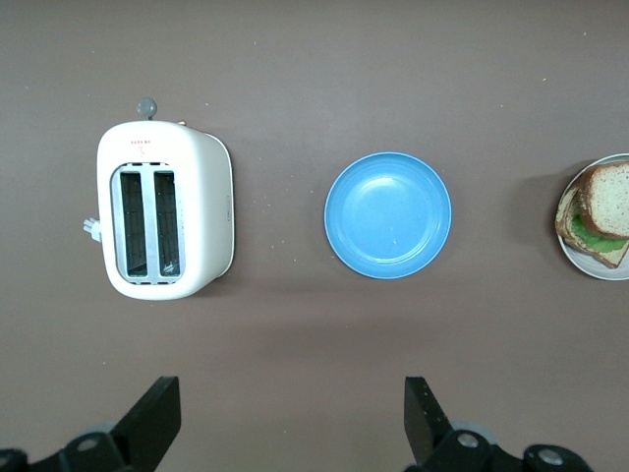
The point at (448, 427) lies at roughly 11.4 cm from the camera.
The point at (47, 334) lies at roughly 66.3 cm from the camera.
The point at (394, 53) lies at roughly 58.6 cm from the camera.
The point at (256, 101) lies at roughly 60.0 cm from the camera.
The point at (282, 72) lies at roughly 59.3 cm from the camera.
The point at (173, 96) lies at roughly 60.1 cm from the camera.
